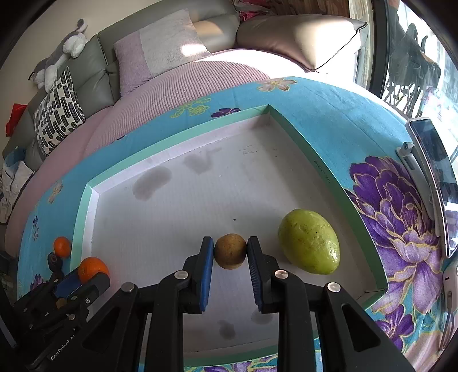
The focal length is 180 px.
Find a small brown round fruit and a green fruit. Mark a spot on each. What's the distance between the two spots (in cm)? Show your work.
Small brown round fruit: pixel (229, 253), depth: about 11.6 cm
Green fruit: pixel (309, 242), depth: about 9.8 cm
Offset in the image plane: about 5.1 cm
Depth offset = 11.6 - 9.8 = 1.8 cm
Distance = sqrt(offset in the image plane^2 + depth offset^2) = sqrt(5.1^2 + 1.8^2) = 5.4 cm
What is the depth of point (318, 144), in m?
0.181
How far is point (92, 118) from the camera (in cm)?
61.5
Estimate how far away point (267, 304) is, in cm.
6.2
